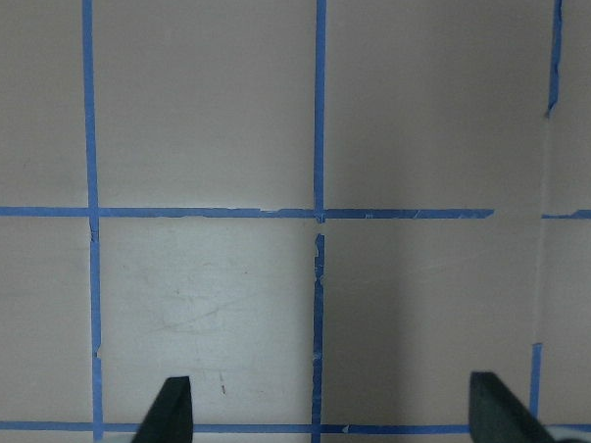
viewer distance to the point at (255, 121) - 47.9 centimetres
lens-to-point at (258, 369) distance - 50.2 centimetres
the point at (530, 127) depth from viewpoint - 48.3 centimetres
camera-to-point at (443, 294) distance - 49.7 centimetres
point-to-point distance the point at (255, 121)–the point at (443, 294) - 27.6 centimetres
